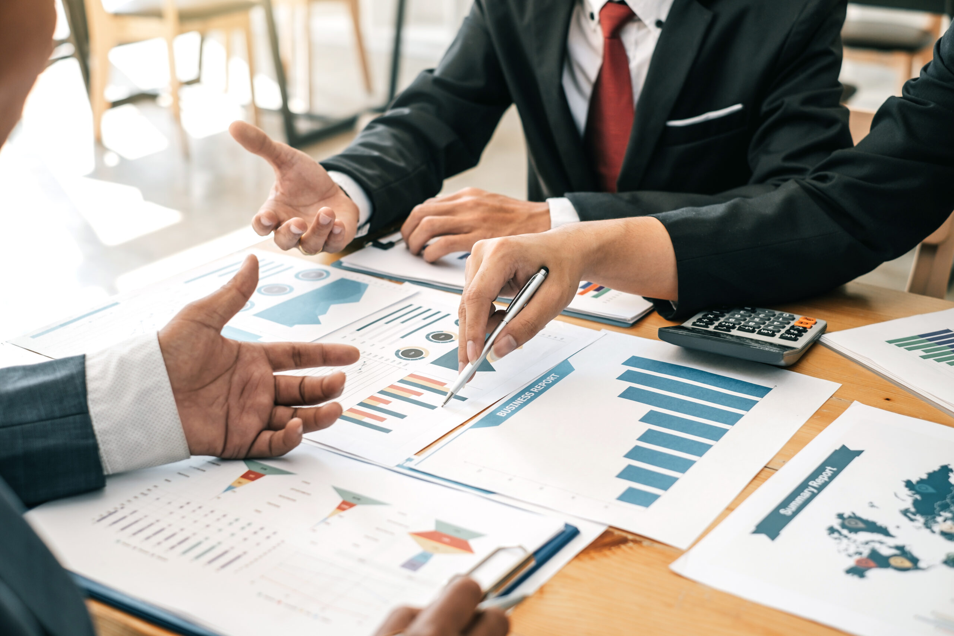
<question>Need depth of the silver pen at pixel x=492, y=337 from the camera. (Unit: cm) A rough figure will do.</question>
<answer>Relative to the camera, the silver pen at pixel x=492, y=337 sits at a depth of 103 centimetres.</answer>
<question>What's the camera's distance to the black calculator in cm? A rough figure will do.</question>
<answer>The black calculator appears at a camera distance of 108 centimetres.</answer>
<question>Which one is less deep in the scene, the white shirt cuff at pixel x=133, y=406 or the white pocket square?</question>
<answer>Weighing the white shirt cuff at pixel x=133, y=406 against the white pocket square for camera distance, the nearer is the white shirt cuff.</answer>
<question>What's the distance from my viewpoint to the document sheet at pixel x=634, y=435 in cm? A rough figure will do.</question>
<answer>In this image, the depth of the document sheet at pixel x=634, y=435 is roughly 95 centimetres.</answer>
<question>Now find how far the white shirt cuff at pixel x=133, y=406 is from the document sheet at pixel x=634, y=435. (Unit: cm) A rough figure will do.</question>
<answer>Going straight from the document sheet at pixel x=634, y=435 to the white shirt cuff at pixel x=133, y=406 covers 38 centimetres.</answer>
